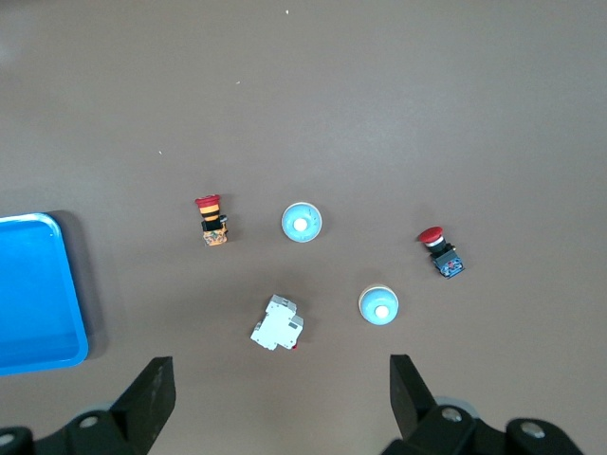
the spot at pixel (143, 164) depth from viewpoint = 595 millimetres
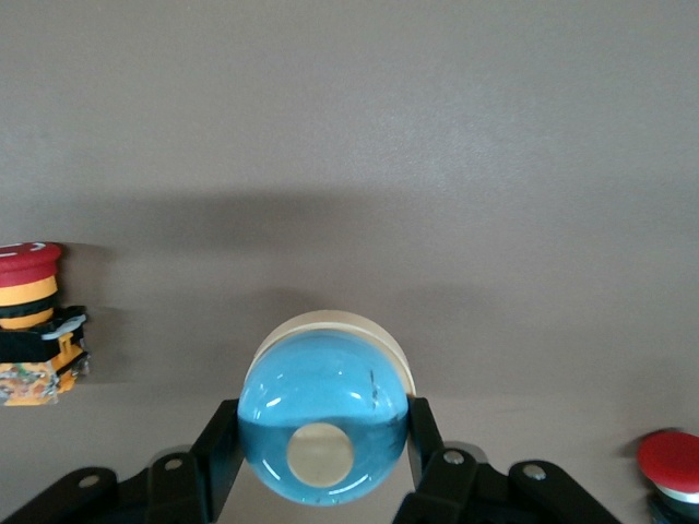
the spot at pixel (438, 268) depth from viewpoint = 224 millimetres
